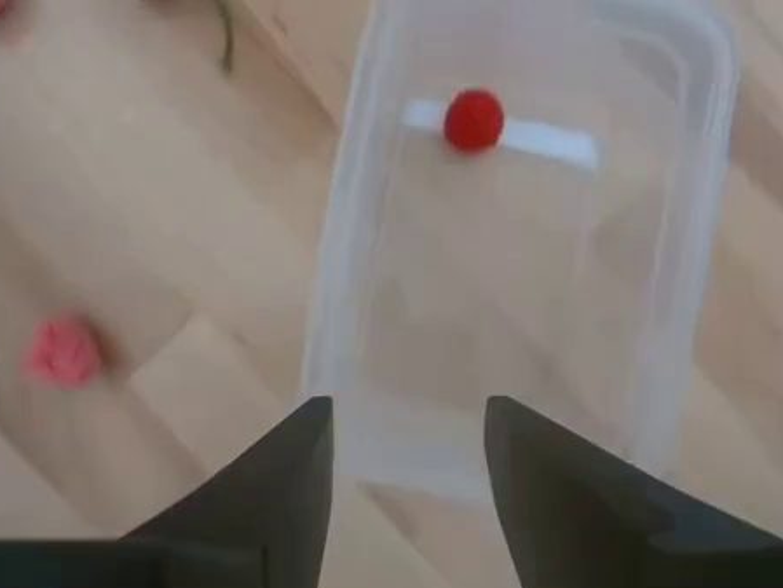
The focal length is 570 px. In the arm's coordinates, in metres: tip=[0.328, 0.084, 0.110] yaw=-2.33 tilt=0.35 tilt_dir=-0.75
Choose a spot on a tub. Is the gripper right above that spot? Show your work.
Tub: pixel (510, 262)
Where the gripper would land: (391, 359)
Error right in the picture ≈ 0.049 m
Error up in the picture ≈ 0.041 m
Picture right, in the arm's axes = (cos(yaw), sin(yaw)) = (cos(-2.33), sin(-2.33)) = (-0.688, -0.725)
Picture up, in the arm's axes = (-sin(yaw), cos(yaw)) = (0.725, -0.688)
Move = error right * picture right + error up * picture up = 0.049 * (-0.688, -0.725) + 0.041 * (0.725, -0.688) = (-0.004, -0.064) m
Target = tip + move = (0.328, 0.084) + (-0.004, -0.064) = (0.324, 0.020) m
Distance to move = sqrt((-0.004)^2 + (-0.064)^2) = 0.064 m
Lined up (within 0.02 m)? 0.064 >= 0.02, so no
